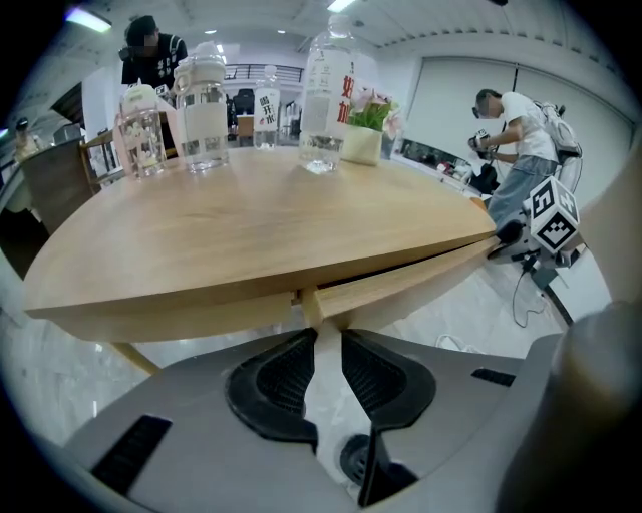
[INFO] the flower pot at x=364, y=135 camera range (m): 0.259
[INFO] the point at x=411, y=226 distance from viewpoint (m): 0.112
[INFO] closest to lens, the point at x=416, y=203 or the point at x=336, y=194: point at x=336, y=194
[INFO] the point at x=411, y=226 to the point at x=374, y=219 dist (m): 0.033
[INFO] estimated 3D distance, the point at x=336, y=194 to the flower pot at x=364, y=135 (m): 0.234
[INFO] the point at x=433, y=204 vs the point at x=374, y=219 closest: point at x=374, y=219
[INFO] lens-to-point at x=188, y=248 distance (m): 0.065
